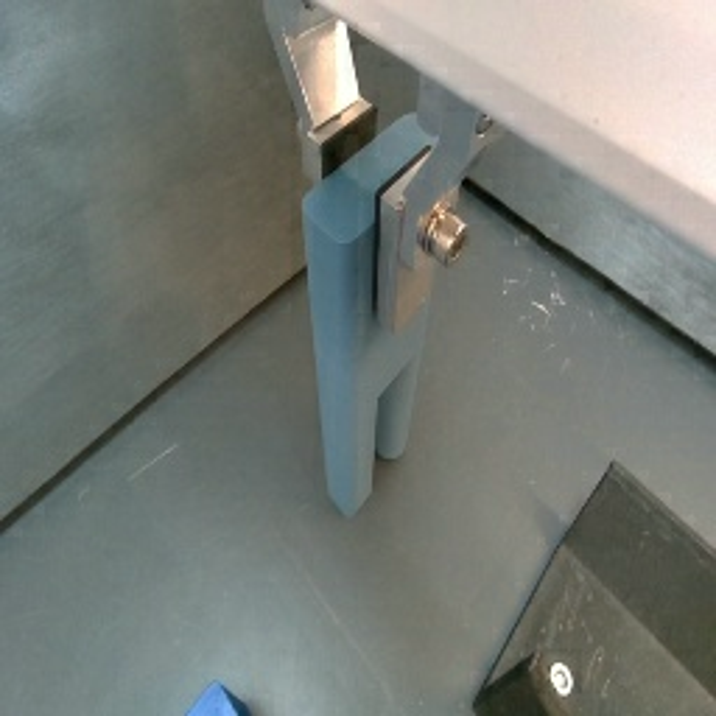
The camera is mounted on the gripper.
Q1. In the actual world, the spot at pixel (454, 437) is how far from the spot at pixel (364, 468)? Round it.
A1. ~0.07 m

Q2. Please tell me the depth of the spot at pixel (51, 267) as seen from the camera. Round it.
A2. Estimated at 0.23 m.

Q3. The spot at pixel (619, 289) to the spot at pixel (353, 376), how far? Round it.
A3. My estimate is 0.24 m.

Q4. What's the depth to the spot at pixel (183, 362)? Round it.
A4. Around 0.27 m.

Q5. In terms of distance to the camera, which is greater: the spot at pixel (364, 468) or the spot at pixel (353, 376)?
A5. That's the spot at pixel (364, 468).

Q6. How much is the distance from the spot at pixel (54, 34) to the spot at pixel (183, 362)? Round it.
A6. It comes to 0.15 m.

